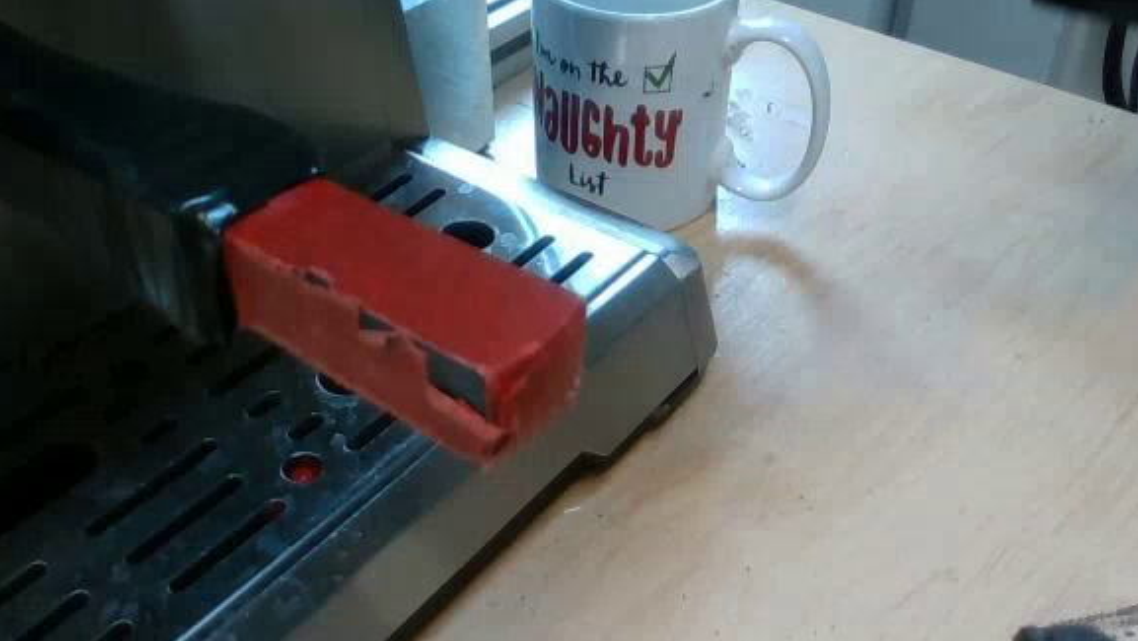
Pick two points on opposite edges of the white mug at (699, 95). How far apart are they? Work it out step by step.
True size: about 11.6 cm
Edges: (535, 95), (829, 95)
Apparent size = 829 - 535 = 294 px
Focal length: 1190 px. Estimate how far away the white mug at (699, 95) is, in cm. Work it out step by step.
Distance = focal length * true size / apparent size = 1190 * 11.6 / 294 = 47.0 cm
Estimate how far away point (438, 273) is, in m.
0.152
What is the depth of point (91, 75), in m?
0.177
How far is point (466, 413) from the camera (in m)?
0.144
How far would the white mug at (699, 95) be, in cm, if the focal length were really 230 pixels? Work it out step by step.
Distance = focal length * true size / apparent size = 230 * 11.6 / 294 = 9.1 cm
